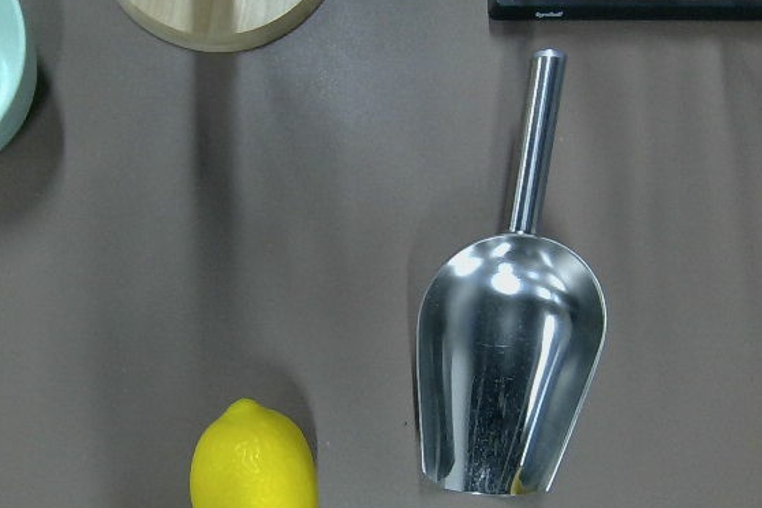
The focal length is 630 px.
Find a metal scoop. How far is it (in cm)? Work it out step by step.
Location: (512, 309)
Endpoints: (439, 271), (590, 271)
Span in the image = 590 − 439 = 151 px
Actual span ≈ 7.6 cm
Distance from the camera = focal length × actual span / span in the image = 630 × 7.6 / 151 = 31.7 cm
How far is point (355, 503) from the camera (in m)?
0.36
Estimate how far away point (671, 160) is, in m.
0.37
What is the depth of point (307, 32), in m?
0.38
